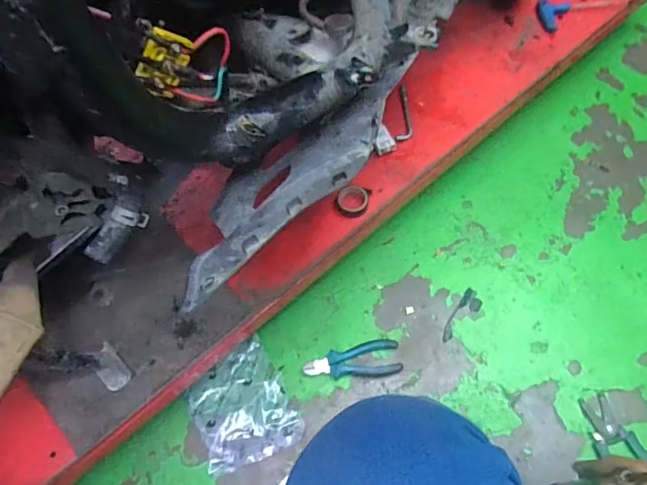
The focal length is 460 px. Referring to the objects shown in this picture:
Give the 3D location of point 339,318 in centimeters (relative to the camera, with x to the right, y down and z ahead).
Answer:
(2.7, 12.8, 77.9)

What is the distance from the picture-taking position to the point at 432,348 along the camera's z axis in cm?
74.4

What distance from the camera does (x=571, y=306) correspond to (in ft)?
2.498

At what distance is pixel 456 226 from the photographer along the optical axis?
84.2 centimetres

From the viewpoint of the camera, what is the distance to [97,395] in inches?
23.80

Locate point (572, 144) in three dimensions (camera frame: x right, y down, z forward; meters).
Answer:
(0.494, -0.194, 0.894)

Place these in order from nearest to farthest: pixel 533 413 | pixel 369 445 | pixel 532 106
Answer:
pixel 369 445
pixel 533 413
pixel 532 106

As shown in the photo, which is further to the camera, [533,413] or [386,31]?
[533,413]

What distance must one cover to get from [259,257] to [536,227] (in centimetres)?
50.5

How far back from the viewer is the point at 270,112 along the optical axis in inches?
16.66

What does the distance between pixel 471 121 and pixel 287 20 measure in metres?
0.363

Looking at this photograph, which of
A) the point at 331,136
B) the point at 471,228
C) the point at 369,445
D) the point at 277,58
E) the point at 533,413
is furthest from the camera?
the point at 471,228

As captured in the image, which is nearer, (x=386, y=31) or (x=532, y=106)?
(x=386, y=31)

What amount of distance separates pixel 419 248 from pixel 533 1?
0.520 metres

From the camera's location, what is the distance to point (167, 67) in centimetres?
36.8

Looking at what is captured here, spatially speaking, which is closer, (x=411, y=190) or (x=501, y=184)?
(x=411, y=190)

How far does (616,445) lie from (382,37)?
0.665 m

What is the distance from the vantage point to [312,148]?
55.2 centimetres

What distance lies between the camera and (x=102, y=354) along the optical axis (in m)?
0.601

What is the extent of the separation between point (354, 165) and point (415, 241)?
38.5 cm

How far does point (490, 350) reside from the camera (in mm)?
735

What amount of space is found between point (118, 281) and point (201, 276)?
0.341 meters

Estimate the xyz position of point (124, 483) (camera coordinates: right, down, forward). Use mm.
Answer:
(-290, 352, 687)
